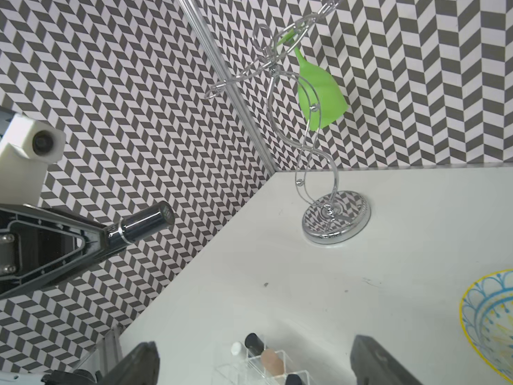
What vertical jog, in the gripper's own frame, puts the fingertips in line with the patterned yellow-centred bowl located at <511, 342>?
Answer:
The gripper should go 12.4 cm down.
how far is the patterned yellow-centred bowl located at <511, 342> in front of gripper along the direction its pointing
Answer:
The patterned yellow-centred bowl located at <511, 342>: 9.6 cm.
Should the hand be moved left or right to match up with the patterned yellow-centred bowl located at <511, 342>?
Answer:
Easy: right.
